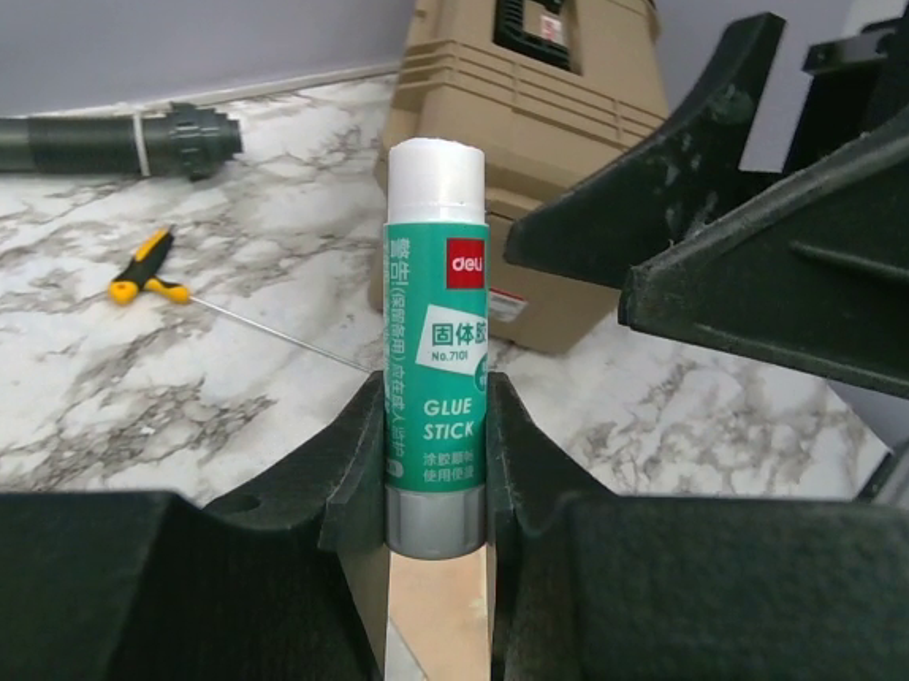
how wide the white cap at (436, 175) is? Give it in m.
0.017 m.
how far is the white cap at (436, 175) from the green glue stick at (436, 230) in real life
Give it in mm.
10 mm.
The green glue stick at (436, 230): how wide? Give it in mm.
18 mm.
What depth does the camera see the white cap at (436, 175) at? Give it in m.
0.108 m.
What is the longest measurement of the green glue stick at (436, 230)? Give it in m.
0.074 m.
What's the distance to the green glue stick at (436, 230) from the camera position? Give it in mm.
107 mm.
